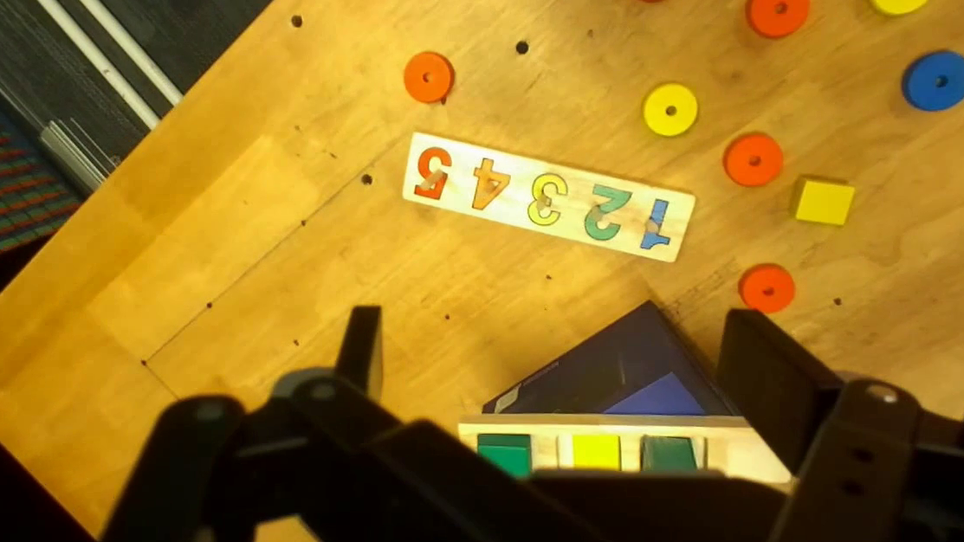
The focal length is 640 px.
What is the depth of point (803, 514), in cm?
7.7
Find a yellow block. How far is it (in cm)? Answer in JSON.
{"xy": [824, 202], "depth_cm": 44.2}
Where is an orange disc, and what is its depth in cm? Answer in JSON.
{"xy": [777, 9], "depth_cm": 42.5}
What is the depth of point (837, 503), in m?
0.080
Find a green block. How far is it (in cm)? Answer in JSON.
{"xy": [665, 451], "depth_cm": 38.2}
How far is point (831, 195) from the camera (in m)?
0.440
